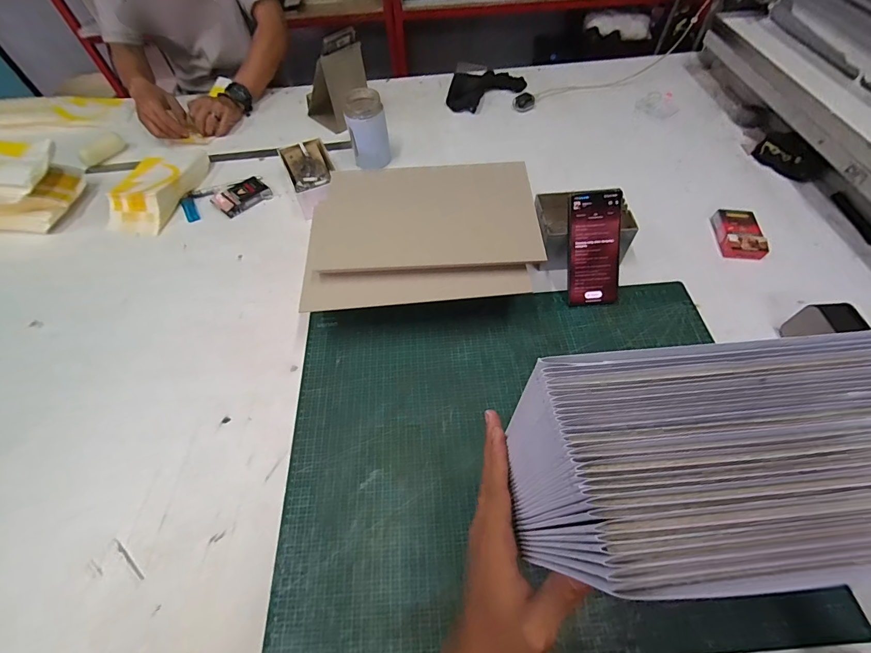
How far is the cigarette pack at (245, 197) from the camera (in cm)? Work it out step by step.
Opposite edges: (218, 208), (265, 184)
Actual size across the view: about 10.5 cm
Apparent size = sqrt((265 - 218)^2 + (208 - 184)^2) = 53 px
Focal length: about 380 px
Depth = focal length * actual size / apparent size = 380 * 10.5 / 53 = 75.3 cm
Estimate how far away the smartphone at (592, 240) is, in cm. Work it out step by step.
Opposite edges: (595, 190), (594, 304)
Actual size across the view: about 16.6 cm
Apparent size = sqrt((595 - 594)^2 + (304 - 190)^2) = 114 px
Depth = focal length * actual size / apparent size = 380 * 16.6 / 114 = 55.3 cm
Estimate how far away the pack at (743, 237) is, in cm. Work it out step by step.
Opposite edges: (715, 237), (766, 238)
Actual size across the view: about 8.4 cm
Apparent size = sqrt((766 - 715)^2 + (238 - 237)^2) = 51 px
Depth = focal length * actual size / apparent size = 380 * 8.4 / 51 = 62.6 cm
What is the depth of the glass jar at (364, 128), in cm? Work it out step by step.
Opposite edges: (358, 88), (375, 169)
Actual size across the view: about 16.5 cm
Apparent size = sqrt((375 - 358)^2 + (169 - 88)^2) = 83 px
Depth = focal length * actual size / apparent size = 380 * 16.5 / 83 = 75.5 cm
